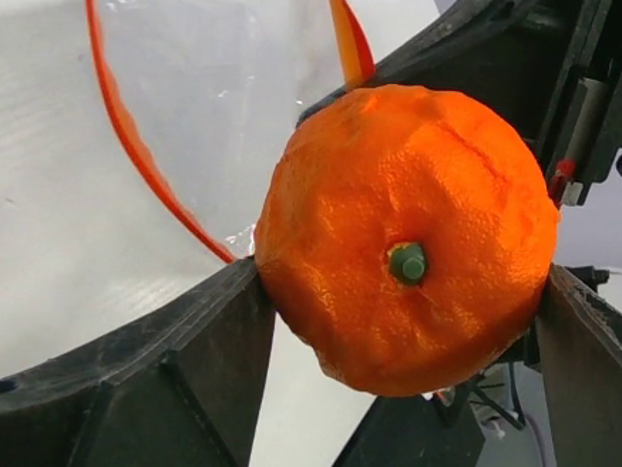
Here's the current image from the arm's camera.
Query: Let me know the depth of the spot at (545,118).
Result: ~194 millimetres
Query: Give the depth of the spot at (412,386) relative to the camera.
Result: ~129 millimetres
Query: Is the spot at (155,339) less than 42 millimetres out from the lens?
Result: No
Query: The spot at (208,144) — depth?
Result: ~412 millimetres
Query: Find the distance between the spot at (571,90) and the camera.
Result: ~187 millimetres
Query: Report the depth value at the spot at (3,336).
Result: ~301 millimetres
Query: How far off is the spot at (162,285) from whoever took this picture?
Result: ~367 millimetres
